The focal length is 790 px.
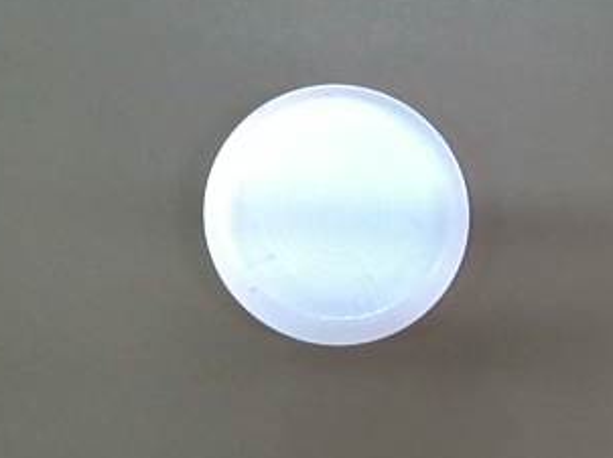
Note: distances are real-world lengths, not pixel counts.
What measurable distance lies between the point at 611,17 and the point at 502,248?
17.8 centimetres

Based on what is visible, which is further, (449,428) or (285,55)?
(449,428)

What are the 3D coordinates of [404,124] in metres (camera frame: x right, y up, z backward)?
(0.069, 0.072, -0.538)

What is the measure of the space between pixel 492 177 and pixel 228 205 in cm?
18.8

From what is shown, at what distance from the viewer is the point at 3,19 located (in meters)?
0.570

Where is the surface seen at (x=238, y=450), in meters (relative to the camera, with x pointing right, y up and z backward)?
(-0.050, -0.169, -0.610)

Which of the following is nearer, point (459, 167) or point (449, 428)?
point (459, 167)

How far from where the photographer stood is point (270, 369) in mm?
595

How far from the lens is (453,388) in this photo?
22.81 inches

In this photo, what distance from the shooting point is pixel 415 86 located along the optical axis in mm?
541

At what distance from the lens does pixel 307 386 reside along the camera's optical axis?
59.4cm

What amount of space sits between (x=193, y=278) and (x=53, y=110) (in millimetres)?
155

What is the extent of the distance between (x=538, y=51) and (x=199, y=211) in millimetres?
265

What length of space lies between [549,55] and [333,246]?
7.94 inches

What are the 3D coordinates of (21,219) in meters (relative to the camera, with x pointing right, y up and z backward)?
(-0.205, 0.007, -0.597)

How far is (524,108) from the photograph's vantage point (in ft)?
1.753

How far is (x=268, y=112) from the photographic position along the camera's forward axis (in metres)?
0.546

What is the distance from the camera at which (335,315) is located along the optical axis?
57.3 cm

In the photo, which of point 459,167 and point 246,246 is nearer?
point 459,167

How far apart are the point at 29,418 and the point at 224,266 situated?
7.94 inches

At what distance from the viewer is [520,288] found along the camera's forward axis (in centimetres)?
55.9
